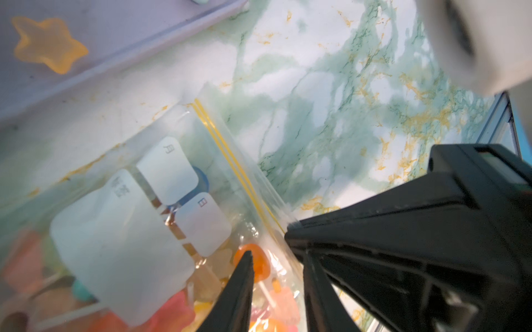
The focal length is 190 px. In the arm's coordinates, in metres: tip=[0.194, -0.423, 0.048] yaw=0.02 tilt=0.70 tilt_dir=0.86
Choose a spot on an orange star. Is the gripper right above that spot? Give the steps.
Orange star: at (54, 45)
Where the gripper would land: (250, 238)
Offset right in the image ≈ -0.090 m
Offset up in the image ≈ 0.093 m
Image right, in the arm's axes = (cos(yaw), sin(yaw)) = (cos(0.02), sin(0.02)) = (1.000, 0.020)
Image up, in the arm's axes = (-sin(yaw), cos(yaw)) = (-0.020, 1.000)
Move = offset right · image right + offset up · image up = -0.090 · (1.000, 0.020) + 0.093 · (-0.020, 1.000) = (-0.092, 0.091) m
Target = tip + move = (0.194, -0.423) + (-0.092, 0.091) = (0.102, -0.332) m
Length of the move = √((-0.092)² + 0.091²) = 0.129 m
Lined up (within 0.02 m)? 0.129 ≥ 0.02, so no
